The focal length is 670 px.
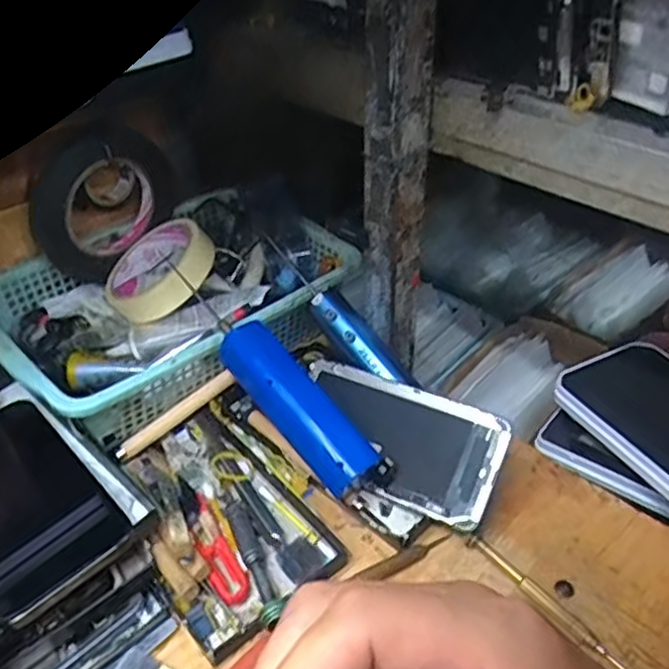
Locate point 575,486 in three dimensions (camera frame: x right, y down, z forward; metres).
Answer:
(0.162, 0.102, 0.452)

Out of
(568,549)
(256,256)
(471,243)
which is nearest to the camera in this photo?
(568,549)

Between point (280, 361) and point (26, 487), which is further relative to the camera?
point (26, 487)

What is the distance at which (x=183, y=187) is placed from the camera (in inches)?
24.41

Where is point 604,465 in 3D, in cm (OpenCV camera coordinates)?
(18.8, 9.2, 46.8)

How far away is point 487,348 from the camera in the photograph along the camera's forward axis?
27.15 inches

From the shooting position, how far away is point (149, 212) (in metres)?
0.571

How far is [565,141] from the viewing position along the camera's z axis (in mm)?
353

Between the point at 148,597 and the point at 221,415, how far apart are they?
14.2 cm

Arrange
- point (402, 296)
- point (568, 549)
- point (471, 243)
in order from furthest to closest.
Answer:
1. point (471, 243)
2. point (402, 296)
3. point (568, 549)

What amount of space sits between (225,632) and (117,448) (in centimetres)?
15.6

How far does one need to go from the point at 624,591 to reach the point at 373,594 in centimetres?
27.7

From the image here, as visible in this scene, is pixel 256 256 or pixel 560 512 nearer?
pixel 560 512

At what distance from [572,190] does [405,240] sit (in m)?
0.114

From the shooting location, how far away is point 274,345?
44.5 cm

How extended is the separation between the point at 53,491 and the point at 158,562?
175 millimetres

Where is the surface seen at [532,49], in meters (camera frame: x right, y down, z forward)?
(0.106, -0.152, 0.358)

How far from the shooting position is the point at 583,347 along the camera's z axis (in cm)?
67.6

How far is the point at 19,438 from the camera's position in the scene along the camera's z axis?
1.631ft

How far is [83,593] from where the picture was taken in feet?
1.195

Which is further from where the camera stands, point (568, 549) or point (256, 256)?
point (256, 256)

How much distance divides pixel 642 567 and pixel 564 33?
30.6 centimetres

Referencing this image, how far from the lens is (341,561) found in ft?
1.328
